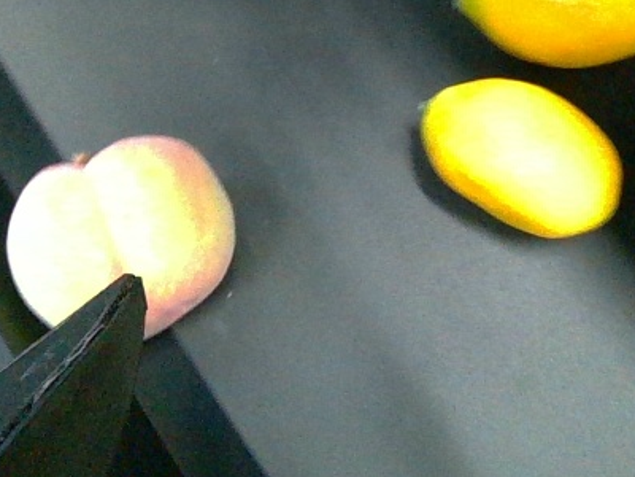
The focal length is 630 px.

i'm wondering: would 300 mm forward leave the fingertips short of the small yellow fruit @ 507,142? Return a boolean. False
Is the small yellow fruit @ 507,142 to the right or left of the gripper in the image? right
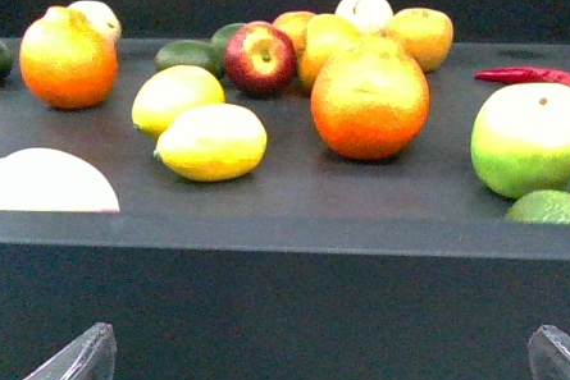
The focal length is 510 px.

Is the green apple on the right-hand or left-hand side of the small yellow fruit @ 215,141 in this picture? right
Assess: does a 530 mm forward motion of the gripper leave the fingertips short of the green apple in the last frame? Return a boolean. False
